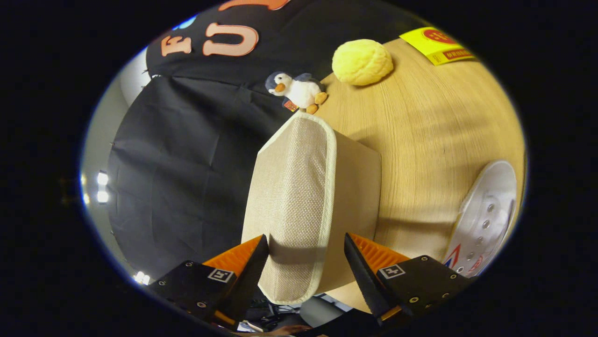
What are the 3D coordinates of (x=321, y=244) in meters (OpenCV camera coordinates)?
(0.016, 0.076, 0.133)

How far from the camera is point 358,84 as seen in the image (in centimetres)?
29.4

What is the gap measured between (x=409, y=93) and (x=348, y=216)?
0.28m

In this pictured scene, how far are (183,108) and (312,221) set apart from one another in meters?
1.07

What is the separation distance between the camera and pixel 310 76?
408 millimetres

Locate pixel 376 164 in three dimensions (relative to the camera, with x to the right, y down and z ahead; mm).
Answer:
(120, -20, 236)

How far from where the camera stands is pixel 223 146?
2.590ft

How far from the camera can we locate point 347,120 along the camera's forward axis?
358mm

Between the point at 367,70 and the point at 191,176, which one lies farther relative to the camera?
the point at 191,176

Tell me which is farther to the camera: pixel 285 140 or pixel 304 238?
pixel 285 140

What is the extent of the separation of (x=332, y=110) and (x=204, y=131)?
0.75 meters

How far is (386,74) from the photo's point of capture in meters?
0.25

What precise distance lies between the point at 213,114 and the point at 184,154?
0.33 m

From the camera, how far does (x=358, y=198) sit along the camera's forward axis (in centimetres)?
19.4

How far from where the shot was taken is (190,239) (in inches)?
26.21

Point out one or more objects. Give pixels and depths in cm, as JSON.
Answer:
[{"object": "box", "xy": [303, 196], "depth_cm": 14.3}]

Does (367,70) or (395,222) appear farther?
(367,70)

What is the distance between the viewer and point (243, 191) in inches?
32.87
